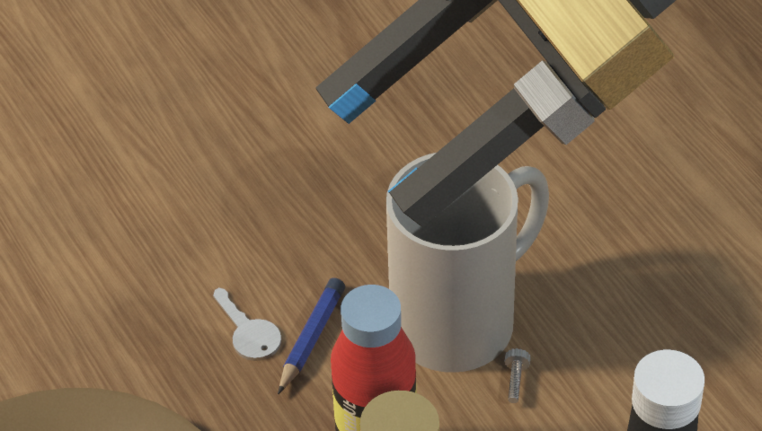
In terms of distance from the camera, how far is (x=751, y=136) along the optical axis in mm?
1322

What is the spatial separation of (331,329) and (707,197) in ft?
0.81

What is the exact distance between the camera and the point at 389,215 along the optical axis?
3.756ft

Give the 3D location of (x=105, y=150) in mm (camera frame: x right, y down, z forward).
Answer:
(-171, -40, 1328)

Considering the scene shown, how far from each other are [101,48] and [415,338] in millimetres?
328

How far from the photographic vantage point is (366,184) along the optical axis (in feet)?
4.28

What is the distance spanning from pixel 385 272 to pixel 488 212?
0.299 feet

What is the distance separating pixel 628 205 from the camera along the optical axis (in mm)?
1288

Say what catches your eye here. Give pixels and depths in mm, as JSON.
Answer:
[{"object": "bottle", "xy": [369, 354], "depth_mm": 1073}, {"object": "mug", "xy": [463, 279], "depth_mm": 1147}]

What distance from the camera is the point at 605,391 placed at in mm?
1198

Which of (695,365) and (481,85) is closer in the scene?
(695,365)

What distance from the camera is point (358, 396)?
1.09 metres

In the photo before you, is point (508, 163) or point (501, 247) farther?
point (508, 163)

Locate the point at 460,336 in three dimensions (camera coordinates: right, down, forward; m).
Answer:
(0.044, 0.067, 1.185)

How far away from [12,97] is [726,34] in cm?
46.0

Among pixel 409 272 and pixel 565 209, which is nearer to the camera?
pixel 409 272

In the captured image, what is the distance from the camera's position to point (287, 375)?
3.939 feet

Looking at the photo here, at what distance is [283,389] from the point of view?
3.930 ft
